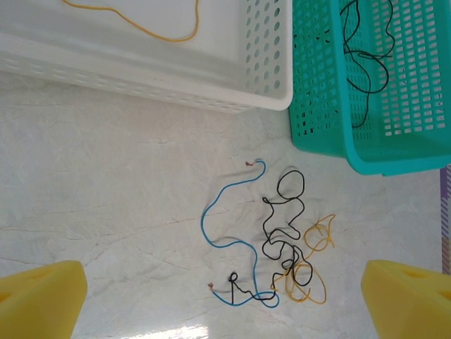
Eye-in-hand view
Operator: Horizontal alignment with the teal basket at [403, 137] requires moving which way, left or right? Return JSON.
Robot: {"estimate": "right"}
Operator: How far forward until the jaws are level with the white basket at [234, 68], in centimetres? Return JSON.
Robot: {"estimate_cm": 27.0}
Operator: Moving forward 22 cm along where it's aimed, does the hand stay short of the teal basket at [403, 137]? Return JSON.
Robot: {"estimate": true}
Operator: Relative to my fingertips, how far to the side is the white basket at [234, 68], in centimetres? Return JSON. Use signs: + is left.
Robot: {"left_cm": -1.5}
